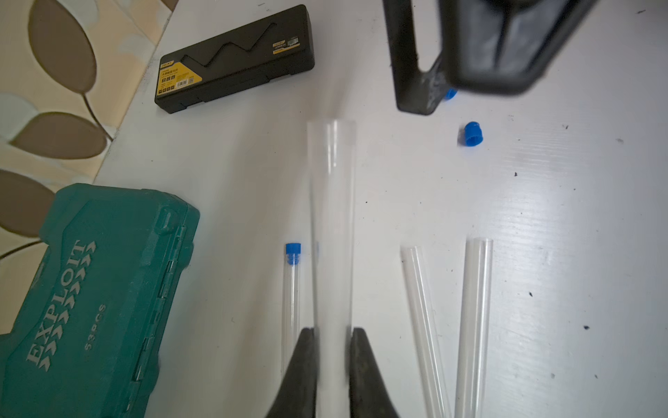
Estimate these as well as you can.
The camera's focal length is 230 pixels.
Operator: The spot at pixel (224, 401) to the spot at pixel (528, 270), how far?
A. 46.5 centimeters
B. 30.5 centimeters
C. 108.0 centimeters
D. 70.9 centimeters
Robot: B.
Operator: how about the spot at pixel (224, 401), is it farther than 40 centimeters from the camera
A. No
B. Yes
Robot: A.
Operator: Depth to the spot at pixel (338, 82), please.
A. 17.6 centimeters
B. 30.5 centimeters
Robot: B.
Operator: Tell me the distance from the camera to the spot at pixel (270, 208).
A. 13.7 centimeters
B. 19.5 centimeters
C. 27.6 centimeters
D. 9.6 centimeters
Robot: C.
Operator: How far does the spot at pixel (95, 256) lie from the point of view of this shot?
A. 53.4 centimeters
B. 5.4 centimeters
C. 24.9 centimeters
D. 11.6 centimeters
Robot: C.
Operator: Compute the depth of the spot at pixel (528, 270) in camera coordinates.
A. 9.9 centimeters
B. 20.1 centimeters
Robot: B.
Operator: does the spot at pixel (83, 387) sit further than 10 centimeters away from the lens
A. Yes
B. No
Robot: A.
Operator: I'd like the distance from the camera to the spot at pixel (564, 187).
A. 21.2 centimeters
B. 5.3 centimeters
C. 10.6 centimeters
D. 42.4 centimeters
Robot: A.
